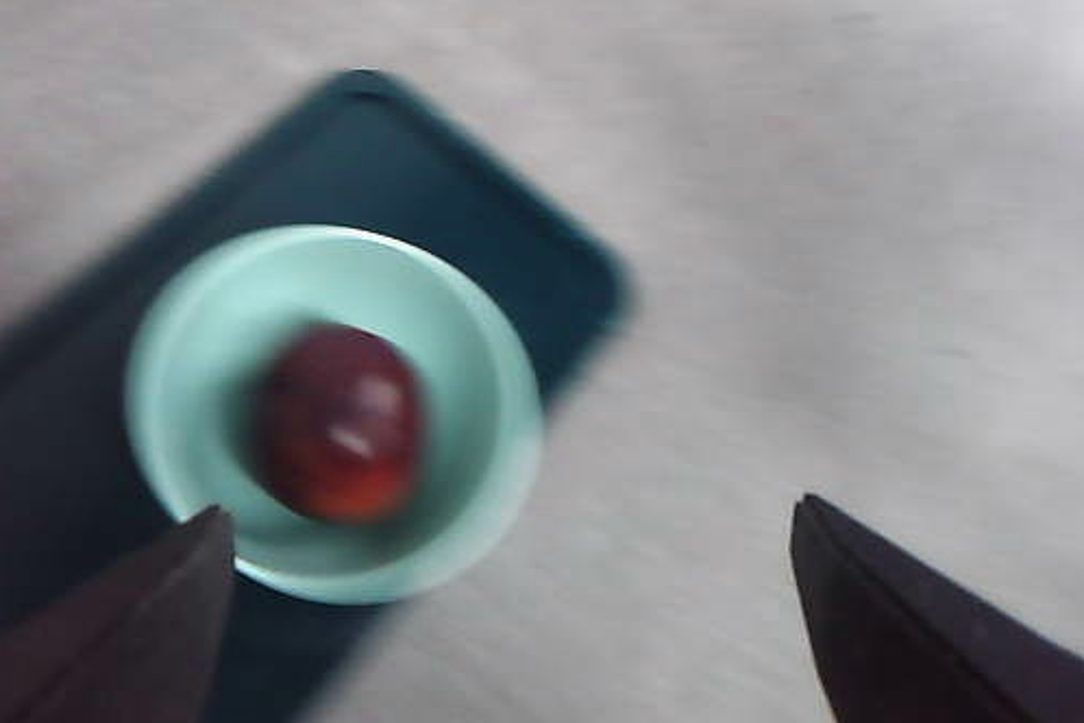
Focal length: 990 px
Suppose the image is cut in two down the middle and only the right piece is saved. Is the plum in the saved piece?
no
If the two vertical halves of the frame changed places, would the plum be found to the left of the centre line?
no
